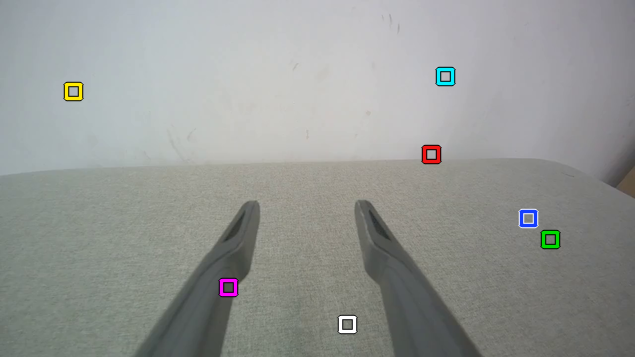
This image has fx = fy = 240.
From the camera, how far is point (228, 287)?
7.4 centimeters
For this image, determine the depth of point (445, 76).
49.2 centimeters
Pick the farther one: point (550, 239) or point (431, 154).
Point (431, 154)
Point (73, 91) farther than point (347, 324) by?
23.8 centimeters
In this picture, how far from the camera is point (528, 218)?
27.8 centimeters
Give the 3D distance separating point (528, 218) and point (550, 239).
3.5 centimeters
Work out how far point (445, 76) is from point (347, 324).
50.5 centimeters
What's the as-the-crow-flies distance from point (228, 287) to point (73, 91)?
53.2 centimeters
